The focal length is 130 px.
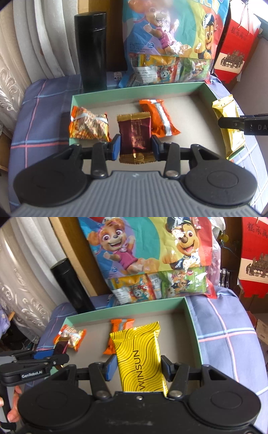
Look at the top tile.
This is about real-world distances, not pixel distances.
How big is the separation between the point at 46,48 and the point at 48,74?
0.131 m

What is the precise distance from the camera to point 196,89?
35.5cm

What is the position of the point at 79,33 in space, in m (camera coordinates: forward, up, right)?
(0.187, 0.138, -0.103)

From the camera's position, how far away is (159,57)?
0.311 metres

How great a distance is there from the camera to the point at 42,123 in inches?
10.43

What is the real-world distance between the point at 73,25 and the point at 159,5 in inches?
8.98

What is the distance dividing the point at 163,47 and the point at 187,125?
21.1cm

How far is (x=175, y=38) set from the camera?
28.0 cm

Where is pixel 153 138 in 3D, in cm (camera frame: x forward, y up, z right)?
(13.4, -3.4, 2.0)

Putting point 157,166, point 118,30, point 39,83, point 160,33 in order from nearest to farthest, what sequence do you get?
1. point 157,166
2. point 160,33
3. point 118,30
4. point 39,83

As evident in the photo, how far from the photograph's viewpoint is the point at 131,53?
311mm

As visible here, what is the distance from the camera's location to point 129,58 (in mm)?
327

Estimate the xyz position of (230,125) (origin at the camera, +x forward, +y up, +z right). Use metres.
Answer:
(0.187, -0.035, 0.183)

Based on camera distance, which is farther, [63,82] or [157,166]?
[63,82]

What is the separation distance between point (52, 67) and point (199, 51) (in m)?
0.475

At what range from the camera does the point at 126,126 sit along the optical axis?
0.462 feet

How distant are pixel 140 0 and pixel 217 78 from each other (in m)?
0.470

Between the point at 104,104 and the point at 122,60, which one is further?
the point at 122,60

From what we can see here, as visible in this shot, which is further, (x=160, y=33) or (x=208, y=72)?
(x=208, y=72)

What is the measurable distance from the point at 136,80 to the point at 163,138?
0.601ft

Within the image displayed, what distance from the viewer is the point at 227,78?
73.7 centimetres

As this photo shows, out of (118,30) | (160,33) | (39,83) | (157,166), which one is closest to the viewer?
(157,166)

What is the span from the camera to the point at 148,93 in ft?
1.050
